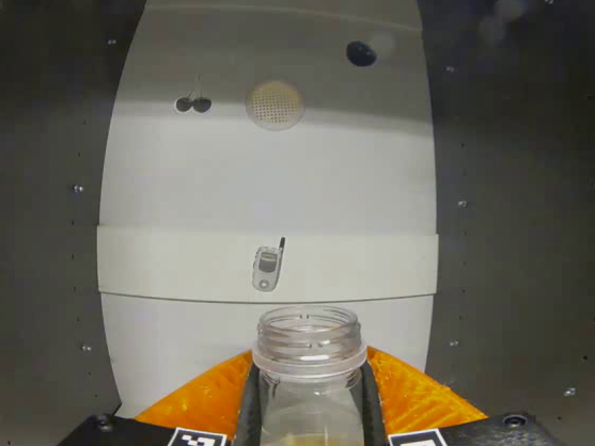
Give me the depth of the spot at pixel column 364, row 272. about 29.8 cm
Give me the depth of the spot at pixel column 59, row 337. about 20.2 cm
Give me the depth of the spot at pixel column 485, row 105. about 22.5 cm
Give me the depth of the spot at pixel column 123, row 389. about 27.2 cm
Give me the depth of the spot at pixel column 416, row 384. about 10.5 cm
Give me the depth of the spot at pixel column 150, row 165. about 27.2 cm
